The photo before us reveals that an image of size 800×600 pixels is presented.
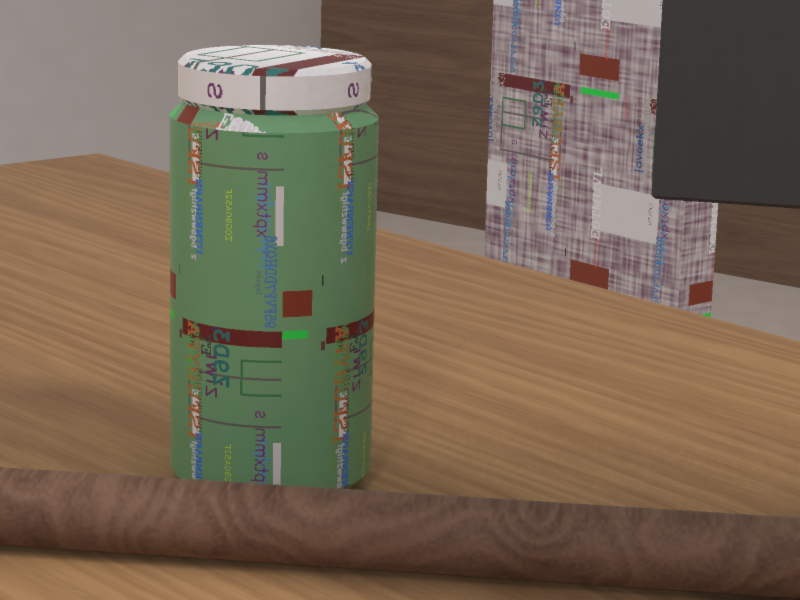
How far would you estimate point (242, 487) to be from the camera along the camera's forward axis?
0.645 metres

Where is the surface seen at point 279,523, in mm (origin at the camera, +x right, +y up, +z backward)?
(-37, -69, -637)

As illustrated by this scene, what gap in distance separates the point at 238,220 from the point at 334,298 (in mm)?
42

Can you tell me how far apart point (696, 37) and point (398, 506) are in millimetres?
189

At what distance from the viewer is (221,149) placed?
0.669 m

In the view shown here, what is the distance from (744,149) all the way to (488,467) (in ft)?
0.819

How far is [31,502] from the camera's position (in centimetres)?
64.5

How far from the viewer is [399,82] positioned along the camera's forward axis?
423.1cm

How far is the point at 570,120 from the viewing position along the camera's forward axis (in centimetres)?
227.0

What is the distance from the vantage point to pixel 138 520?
2.104ft

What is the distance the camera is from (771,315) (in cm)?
355.6

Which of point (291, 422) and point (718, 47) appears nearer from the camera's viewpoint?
point (718, 47)

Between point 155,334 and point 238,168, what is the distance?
25.8 cm

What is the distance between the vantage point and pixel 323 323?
2.248 ft

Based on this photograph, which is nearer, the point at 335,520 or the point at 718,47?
the point at 718,47

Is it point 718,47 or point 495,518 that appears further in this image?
point 495,518

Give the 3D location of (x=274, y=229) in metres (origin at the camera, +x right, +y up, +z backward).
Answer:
(-0.041, 0.023, -0.672)

